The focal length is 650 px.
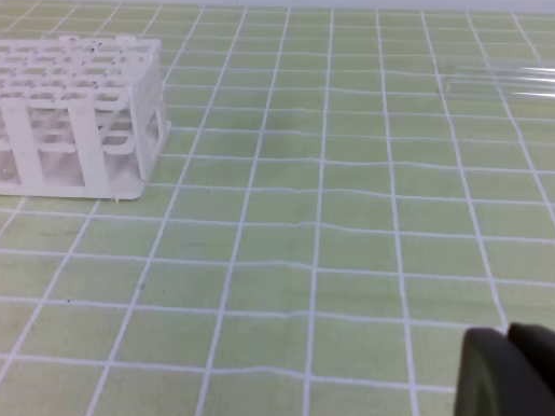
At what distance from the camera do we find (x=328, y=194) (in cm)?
42.2

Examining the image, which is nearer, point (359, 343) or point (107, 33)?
point (359, 343)

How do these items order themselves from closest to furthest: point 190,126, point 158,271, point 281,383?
point 281,383
point 158,271
point 190,126

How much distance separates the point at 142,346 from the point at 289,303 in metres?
0.08

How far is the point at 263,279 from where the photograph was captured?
0.35m

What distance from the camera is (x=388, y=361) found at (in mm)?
305

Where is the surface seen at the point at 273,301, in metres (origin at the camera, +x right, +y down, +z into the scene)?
(-0.002, 0.048, 0.338)

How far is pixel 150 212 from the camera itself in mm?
404

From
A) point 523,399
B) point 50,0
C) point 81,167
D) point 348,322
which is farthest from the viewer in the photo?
point 50,0

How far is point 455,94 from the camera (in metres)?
0.55

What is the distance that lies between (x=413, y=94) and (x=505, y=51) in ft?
0.45

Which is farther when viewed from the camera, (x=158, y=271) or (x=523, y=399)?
(x=158, y=271)

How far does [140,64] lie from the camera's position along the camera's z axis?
0.43m

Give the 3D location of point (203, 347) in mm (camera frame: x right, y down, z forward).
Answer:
(-36, 67, 311)

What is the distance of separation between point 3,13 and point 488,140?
0.52 metres

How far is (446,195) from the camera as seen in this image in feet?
1.38

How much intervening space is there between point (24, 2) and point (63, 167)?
42.0 cm

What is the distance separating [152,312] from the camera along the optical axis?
331mm

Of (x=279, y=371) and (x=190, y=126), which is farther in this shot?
(x=190, y=126)

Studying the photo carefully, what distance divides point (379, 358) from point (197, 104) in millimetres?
294

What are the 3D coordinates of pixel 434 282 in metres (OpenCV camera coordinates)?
(0.084, 0.040, 0.352)

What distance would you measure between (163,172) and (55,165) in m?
0.07

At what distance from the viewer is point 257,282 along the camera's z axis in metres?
0.35
